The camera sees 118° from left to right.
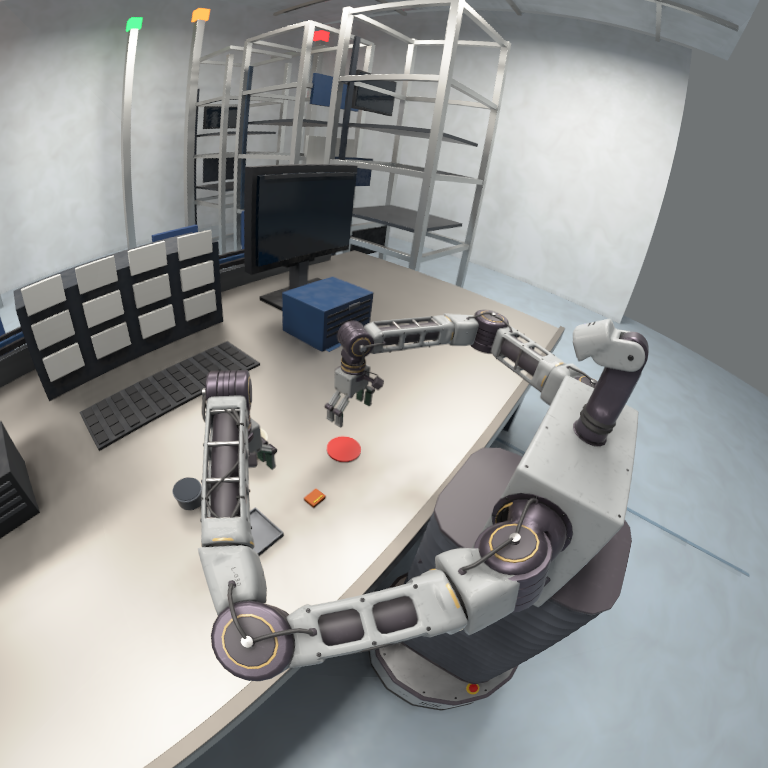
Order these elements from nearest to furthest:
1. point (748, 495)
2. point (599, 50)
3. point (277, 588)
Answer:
point (277, 588) → point (748, 495) → point (599, 50)

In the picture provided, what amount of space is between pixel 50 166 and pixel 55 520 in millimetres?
5873

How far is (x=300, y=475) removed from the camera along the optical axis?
39.86 inches

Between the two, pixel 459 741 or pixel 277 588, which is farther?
pixel 459 741

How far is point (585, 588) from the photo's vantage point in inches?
22.81

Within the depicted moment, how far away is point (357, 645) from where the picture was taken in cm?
35.9

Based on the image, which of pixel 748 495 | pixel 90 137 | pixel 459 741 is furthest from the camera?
pixel 90 137

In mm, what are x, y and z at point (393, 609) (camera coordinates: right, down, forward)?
(12, 274, 398)

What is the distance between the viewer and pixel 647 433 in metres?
2.669

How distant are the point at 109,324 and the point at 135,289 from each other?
0.173 metres

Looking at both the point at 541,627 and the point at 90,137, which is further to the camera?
the point at 90,137

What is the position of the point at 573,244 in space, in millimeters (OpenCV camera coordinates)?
(2782, -2048, 4740)

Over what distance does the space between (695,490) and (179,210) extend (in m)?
8.030

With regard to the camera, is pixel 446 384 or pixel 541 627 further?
pixel 446 384

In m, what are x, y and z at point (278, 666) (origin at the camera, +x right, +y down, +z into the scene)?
(-0.120, 0.321, 0.328)

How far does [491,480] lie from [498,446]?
5.420 ft

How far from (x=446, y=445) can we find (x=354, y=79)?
3.046 metres

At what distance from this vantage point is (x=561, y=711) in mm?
1015

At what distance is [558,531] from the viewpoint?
459 mm

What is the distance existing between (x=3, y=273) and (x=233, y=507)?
638.5 centimetres

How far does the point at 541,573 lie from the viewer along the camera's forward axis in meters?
0.401

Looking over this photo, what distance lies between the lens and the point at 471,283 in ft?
16.277

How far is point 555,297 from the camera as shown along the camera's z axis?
5144mm
